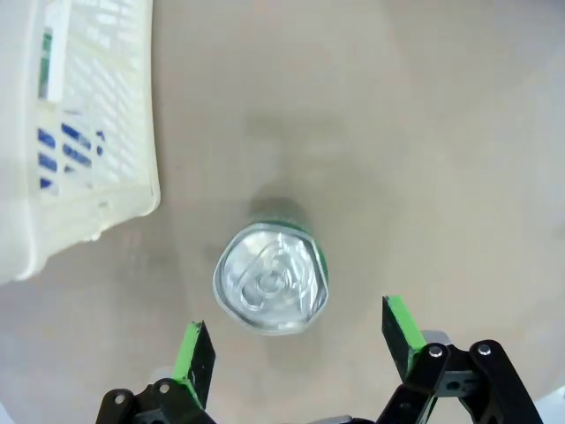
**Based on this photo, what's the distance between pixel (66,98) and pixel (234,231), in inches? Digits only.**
6.9

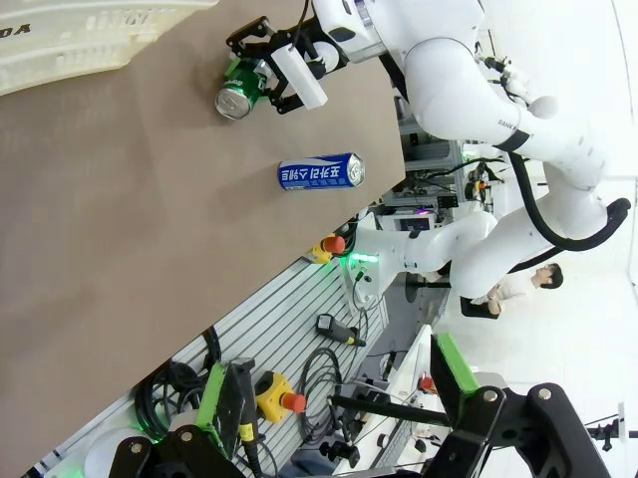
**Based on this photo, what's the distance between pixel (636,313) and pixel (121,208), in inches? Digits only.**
172.8

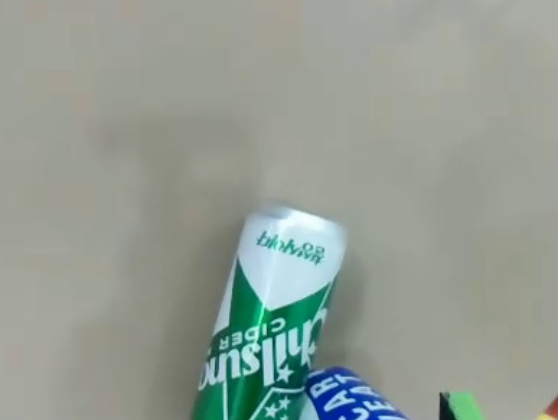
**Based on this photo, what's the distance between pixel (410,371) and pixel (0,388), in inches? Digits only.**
9.8

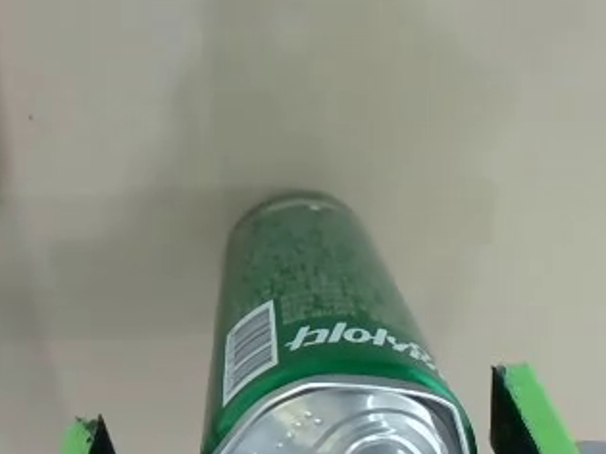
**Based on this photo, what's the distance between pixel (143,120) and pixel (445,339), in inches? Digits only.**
5.5

